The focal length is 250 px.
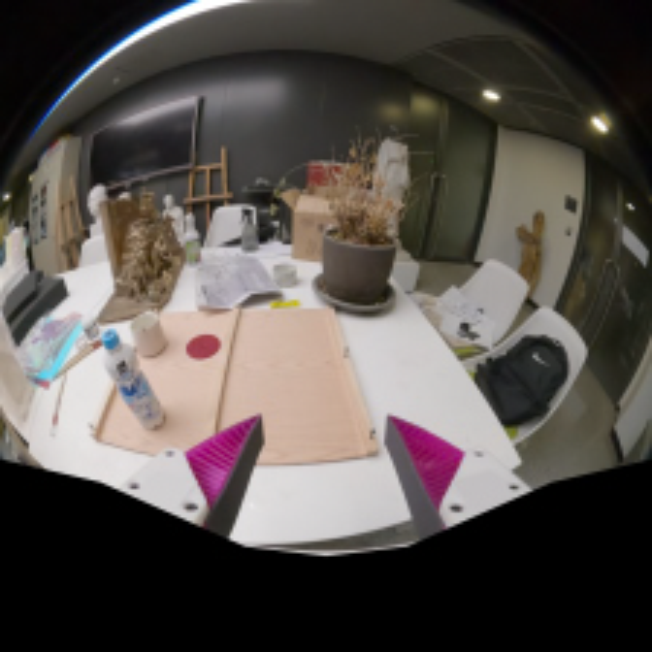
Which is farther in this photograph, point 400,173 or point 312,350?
point 400,173

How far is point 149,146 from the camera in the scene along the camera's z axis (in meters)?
1.59

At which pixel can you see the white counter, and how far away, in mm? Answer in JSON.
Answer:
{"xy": [438, 365], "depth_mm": 598}

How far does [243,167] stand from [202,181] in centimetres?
45.7

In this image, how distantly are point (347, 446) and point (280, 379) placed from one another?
200mm

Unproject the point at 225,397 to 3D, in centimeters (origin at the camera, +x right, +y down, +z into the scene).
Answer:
(-20.2, 14.4, 46.2)

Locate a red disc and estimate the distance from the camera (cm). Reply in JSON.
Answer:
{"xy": [205, 344], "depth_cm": 58.0}

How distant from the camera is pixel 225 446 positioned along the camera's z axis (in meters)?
0.11

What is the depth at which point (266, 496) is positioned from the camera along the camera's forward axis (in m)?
0.32

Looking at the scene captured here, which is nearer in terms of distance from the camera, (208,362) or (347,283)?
(208,362)

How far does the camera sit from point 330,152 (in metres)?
2.21

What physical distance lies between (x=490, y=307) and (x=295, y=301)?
1.17m

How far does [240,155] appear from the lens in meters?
2.02

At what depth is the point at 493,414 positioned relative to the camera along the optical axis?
1.527ft

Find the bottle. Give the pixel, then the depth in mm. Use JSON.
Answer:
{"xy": [135, 376], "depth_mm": 312}

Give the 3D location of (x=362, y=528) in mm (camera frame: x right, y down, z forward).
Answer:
(52, 302, 282)

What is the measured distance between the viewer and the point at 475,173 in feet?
9.13

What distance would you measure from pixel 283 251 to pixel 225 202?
5.538 feet

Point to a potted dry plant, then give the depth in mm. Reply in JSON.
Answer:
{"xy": [362, 234], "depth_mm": 698}

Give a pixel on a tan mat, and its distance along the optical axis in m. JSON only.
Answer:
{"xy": [269, 379], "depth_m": 0.516}

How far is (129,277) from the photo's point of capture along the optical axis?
625 millimetres
